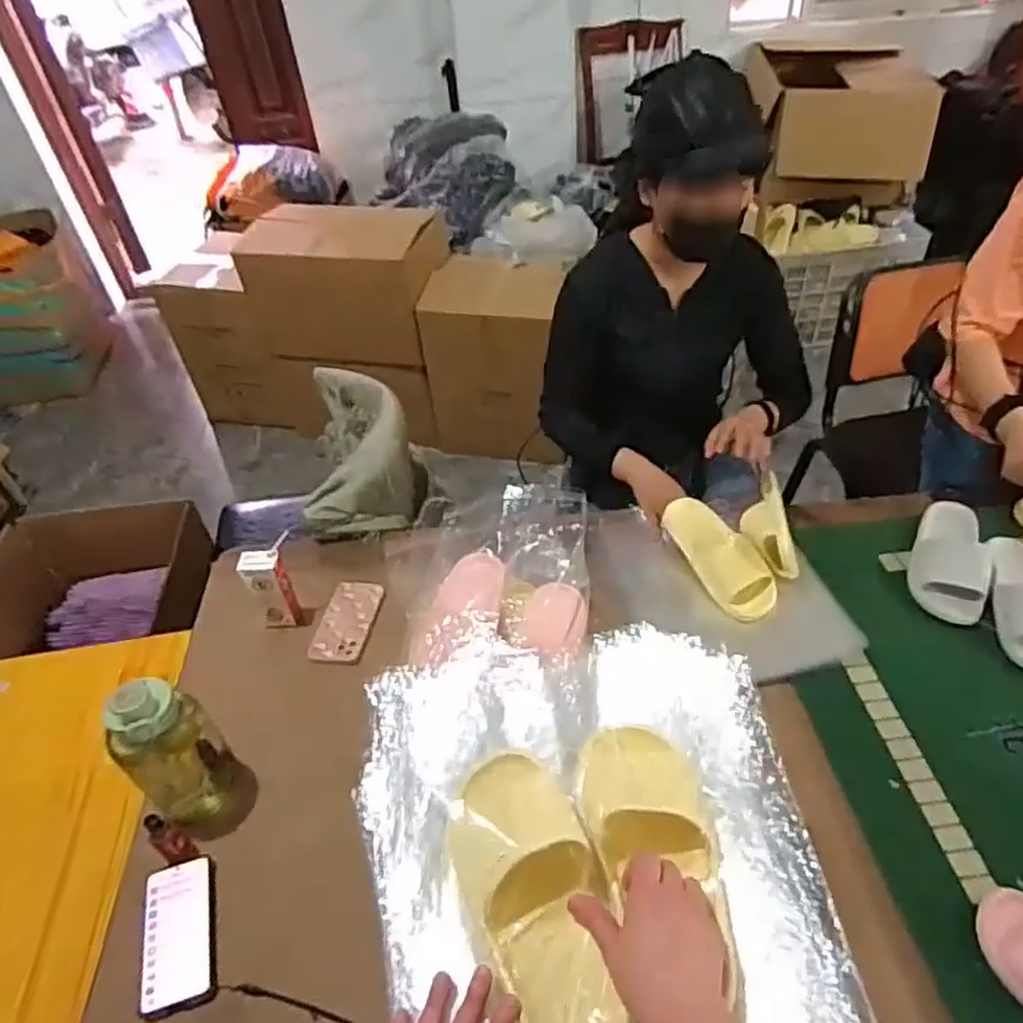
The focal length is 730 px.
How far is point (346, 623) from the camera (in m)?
1.166
